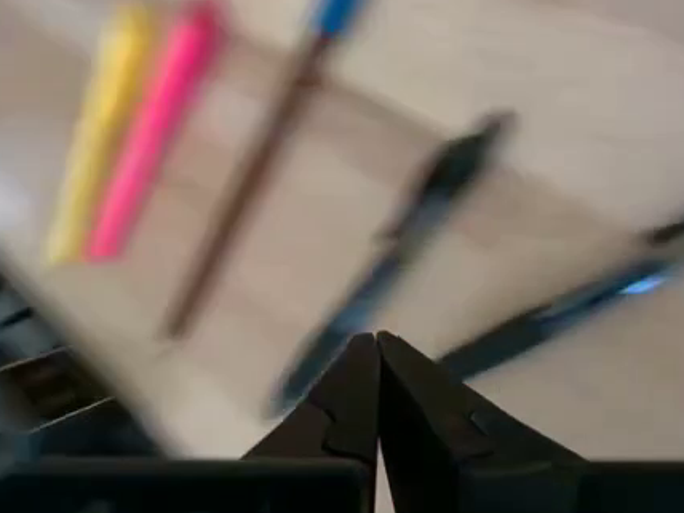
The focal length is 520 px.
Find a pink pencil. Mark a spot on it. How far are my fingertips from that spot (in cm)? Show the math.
Where the fingertips would meet: pixel (373, 352), depth ~ 10.9 cm
Pink pencil: pixel (195, 37), depth ~ 20.9 cm
Forward = object depth - fingertip depth = 20.9 - 10.9 = 10.0 cm
Right of the fingertips ~ -6.2 cm
Down from the fingertips ~ -11.1 cm
Straight-line distance = sqrt(forward**2 + right**2 + down**2) = sqrt(10.0**2 + (-6.2)**2 + (-11.1)**2) = 16.2 cm
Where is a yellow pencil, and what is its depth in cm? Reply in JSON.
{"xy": [114, 87], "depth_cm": 23.5}
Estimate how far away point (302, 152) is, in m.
0.196
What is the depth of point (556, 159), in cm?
15.0
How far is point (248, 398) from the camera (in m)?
0.220
